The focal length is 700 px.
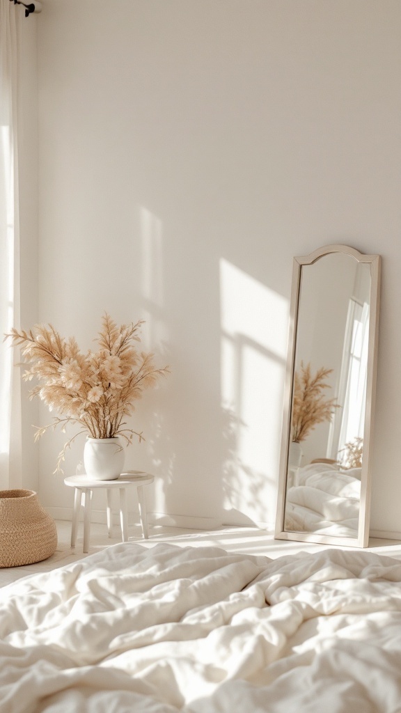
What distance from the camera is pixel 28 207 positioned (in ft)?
15.6

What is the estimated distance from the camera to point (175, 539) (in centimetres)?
414

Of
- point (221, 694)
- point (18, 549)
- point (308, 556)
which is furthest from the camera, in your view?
point (18, 549)

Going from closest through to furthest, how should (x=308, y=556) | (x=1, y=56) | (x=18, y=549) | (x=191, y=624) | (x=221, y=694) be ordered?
(x=221, y=694)
(x=191, y=624)
(x=308, y=556)
(x=18, y=549)
(x=1, y=56)

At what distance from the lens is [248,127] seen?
430 centimetres

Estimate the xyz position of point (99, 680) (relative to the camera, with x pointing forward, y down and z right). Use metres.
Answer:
(1.49, 0.68, -0.21)

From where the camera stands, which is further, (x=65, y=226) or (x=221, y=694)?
(x=65, y=226)

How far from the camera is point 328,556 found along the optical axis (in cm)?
216

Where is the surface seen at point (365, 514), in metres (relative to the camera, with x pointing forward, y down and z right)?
(3.88, 0.88, 0.91)

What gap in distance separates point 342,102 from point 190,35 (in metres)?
1.09

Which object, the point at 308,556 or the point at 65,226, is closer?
the point at 308,556

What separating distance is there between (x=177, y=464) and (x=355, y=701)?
3183mm

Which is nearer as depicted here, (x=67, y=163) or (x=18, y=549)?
(x=18, y=549)

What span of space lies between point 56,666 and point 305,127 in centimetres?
345

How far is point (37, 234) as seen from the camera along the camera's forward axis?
484 cm

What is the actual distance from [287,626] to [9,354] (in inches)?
124

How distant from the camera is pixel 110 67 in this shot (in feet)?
15.2

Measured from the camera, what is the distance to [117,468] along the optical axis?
411 centimetres

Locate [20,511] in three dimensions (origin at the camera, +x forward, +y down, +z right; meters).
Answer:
(3.69, 0.81, -0.95)

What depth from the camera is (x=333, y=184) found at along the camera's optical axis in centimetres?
411

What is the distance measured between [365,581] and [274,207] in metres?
2.74

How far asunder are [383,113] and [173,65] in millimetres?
1378

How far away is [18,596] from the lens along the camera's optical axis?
1.98m
